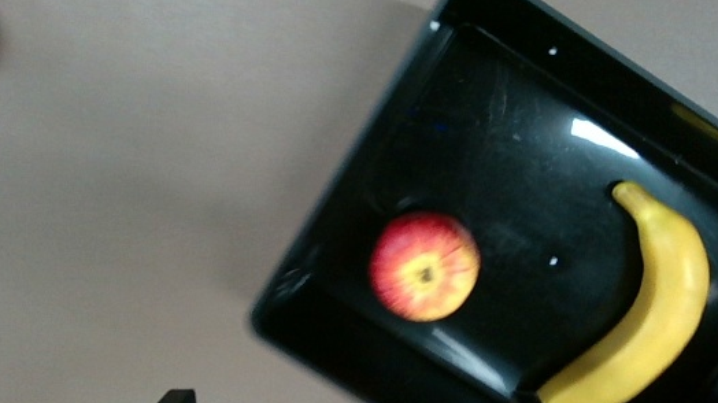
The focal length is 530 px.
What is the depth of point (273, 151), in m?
0.394
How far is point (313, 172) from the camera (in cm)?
39.5
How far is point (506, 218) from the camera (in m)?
0.386
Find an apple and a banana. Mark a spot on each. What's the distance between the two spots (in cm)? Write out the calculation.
Apple: pixel (426, 254), depth ~ 33.1 cm
Banana: pixel (661, 322), depth ~ 34.8 cm
Difference across the image ~ 16.3 cm
Depth difference = 34.8 - 33.1 = 1.7 cm
Total distance = sqrt(difference across the image**2 + depth difference**2) = sqrt(16.3**2 + 1.7**2) = 16.4 cm
